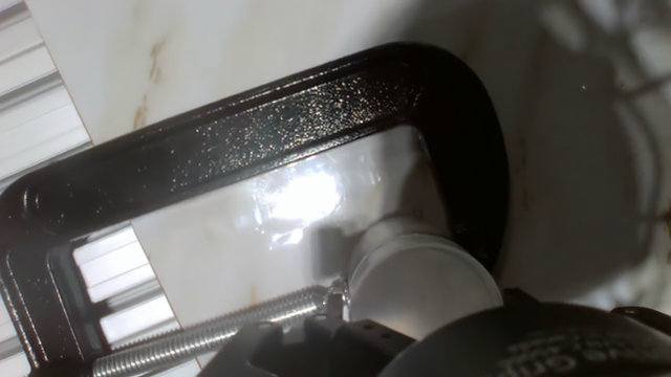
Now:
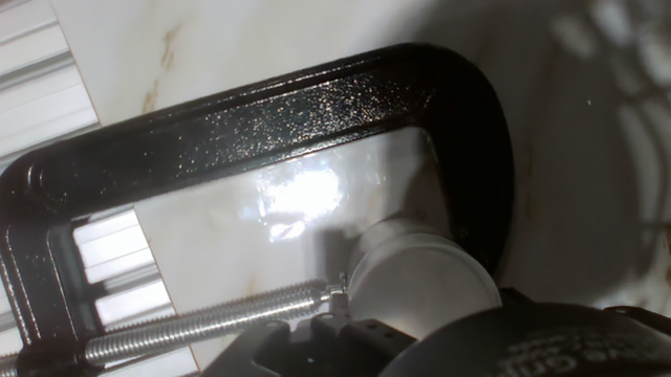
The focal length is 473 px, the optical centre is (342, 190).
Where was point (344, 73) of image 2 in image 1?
[331, 77]
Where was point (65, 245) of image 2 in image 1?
[66, 266]
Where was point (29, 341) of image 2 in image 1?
[37, 365]
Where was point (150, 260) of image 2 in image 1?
[151, 275]
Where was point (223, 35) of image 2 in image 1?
[209, 46]
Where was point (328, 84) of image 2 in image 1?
[316, 88]
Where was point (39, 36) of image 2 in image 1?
[26, 59]
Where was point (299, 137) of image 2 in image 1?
[291, 143]
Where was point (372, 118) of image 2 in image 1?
[363, 120]
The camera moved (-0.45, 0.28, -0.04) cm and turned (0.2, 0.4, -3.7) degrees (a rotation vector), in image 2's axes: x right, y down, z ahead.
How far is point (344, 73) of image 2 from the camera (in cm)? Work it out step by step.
Match in image 1: (331, 77)
Lens distortion: small
Without the rotation = (331, 77) rotated by (-0.2, -0.4, 3.7) degrees = (335, 78)
Disparity in x = 335 - 344 = -9 px, too small to triangulate
Depth by eye ≈ 25.9 cm
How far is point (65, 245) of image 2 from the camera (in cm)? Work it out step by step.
Match in image 1: (66, 266)
Lens distortion: small
Without the rotation = (66, 266) rotated by (-0.2, -0.4, 3.7) degrees = (57, 250)
Disparity in x = 57 - 65 = -8 px, too small to triangulate
Depth by eye ≈ 28.2 cm
